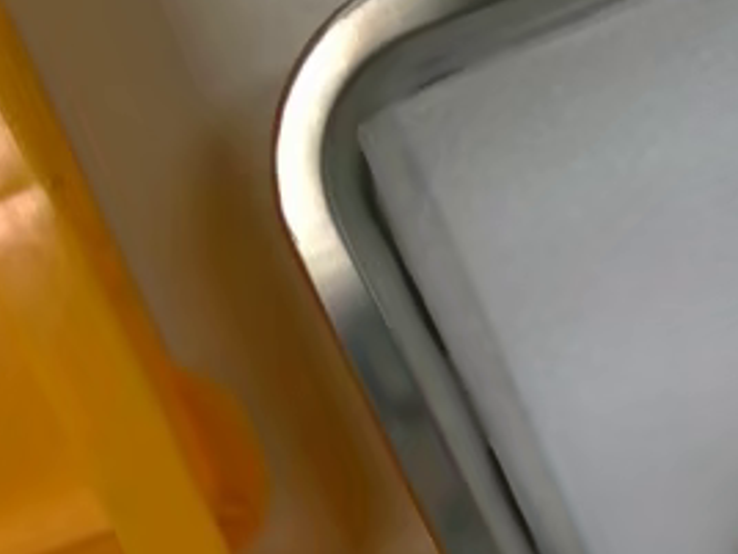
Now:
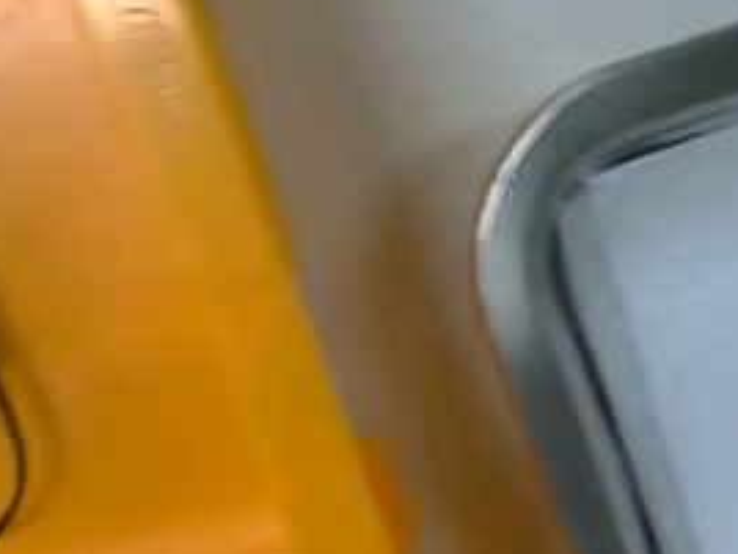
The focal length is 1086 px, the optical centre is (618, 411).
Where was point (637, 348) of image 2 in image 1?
[467, 277]
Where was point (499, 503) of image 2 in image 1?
[348, 445]
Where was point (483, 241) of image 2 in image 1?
[278, 163]
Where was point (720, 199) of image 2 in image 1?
[534, 121]
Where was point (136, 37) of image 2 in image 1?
out of view
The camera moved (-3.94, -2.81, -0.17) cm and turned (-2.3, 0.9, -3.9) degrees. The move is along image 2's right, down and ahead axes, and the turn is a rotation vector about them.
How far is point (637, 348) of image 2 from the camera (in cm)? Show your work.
Match in image 1: (467, 277)
Lens distortion: small
Without the rotation = (467, 277) rotated by (2.3, -0.9, 3.9) degrees = (460, 222)
Shift in x = 460 - 637 = -177 px
Pixels from centre = 460 - 618 = -158 px
Depth = (focal length * move right - pixels from centre * move ahead) / shift = (1086 * (-3.94) - (-158) * (-0.17)) / (-177) = (-4278.84 - 26.86) / (-177) = -4305.7 / (-177) = 24.3 cm
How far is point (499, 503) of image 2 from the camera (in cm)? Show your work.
Match in image 1: (348, 445)
Lens distortion: small
Without the rotation = (348, 445) rotated by (2.3, -0.9, 3.9) degrees = (330, 382)
Shift in x = 330 - 499 = -169 px
Pixels from centre = 330 - 618 = -288 px
Depth = (focal length * move right - pixels from centre * move ahead) / shift = (1086 * (-3.94) - (-288) * (-0.17)) / (-169) = (-4278.84 - 48.96) / (-169) = -4327.8 / (-169) = 25.6 cm
